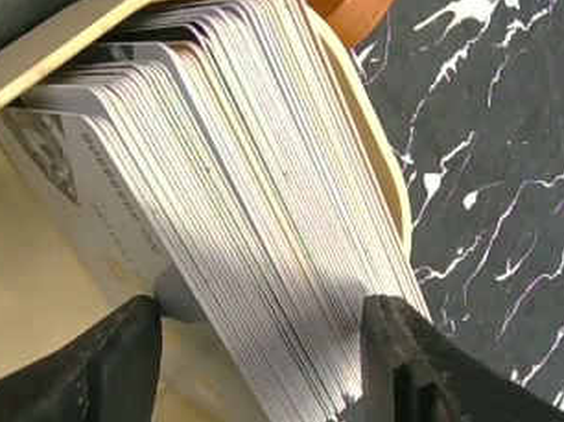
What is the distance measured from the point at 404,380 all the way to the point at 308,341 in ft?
0.140

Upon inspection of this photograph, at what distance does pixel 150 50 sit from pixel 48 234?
7.0 cm

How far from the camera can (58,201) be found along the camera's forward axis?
15.1cm

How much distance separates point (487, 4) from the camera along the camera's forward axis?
0.239 m

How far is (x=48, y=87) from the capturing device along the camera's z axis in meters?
0.115

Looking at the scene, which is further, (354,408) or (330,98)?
(354,408)

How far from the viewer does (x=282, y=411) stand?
0.460 ft

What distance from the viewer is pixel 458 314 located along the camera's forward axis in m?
0.262

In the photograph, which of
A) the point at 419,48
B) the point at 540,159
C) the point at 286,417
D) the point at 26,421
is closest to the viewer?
the point at 26,421

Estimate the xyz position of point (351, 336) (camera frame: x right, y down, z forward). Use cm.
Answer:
(1.4, 2.5, 14.6)

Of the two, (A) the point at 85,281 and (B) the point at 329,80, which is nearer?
(B) the point at 329,80

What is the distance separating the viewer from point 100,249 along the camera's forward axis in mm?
148

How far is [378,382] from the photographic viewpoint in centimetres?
12.5

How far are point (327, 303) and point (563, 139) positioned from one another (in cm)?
17.4

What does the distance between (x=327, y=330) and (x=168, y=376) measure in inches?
2.12

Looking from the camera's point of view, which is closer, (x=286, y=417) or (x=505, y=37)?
(x=286, y=417)

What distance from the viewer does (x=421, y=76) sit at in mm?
228

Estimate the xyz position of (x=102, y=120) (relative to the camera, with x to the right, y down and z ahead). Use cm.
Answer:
(-2.7, -1.3, 10.9)

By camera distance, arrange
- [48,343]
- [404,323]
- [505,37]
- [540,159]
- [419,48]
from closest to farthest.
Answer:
[404,323]
[48,343]
[419,48]
[505,37]
[540,159]

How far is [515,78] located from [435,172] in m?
0.048

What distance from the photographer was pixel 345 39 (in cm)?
16.3

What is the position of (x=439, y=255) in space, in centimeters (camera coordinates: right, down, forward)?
(5.4, 1.5, 25.0)

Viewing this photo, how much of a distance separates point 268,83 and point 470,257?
0.157m
